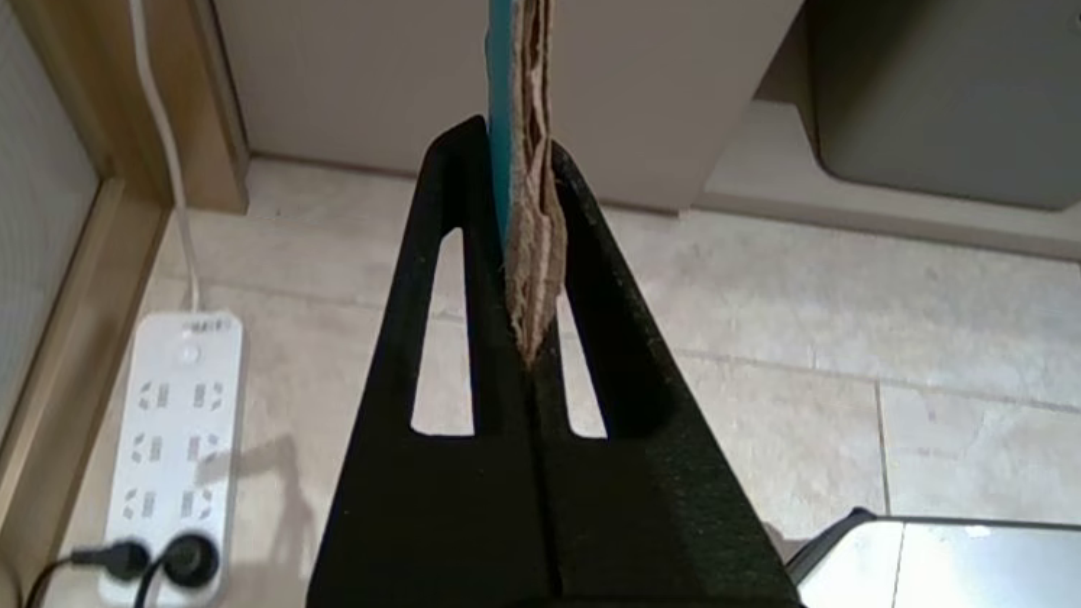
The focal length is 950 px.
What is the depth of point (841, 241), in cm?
84.5
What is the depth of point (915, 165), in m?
0.785
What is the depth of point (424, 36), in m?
0.685
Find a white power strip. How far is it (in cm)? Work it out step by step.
Pixel: (178, 436)
Edges: (117, 455), (231, 462)
Size in the image = √((231 − 117)² + (462 − 455)²) = 114 px
Real size ≈ 8.6 cm
Distance from the camera = focal length × real size / size in the image = 950 × 8.6 / 114 = 71.7 cm
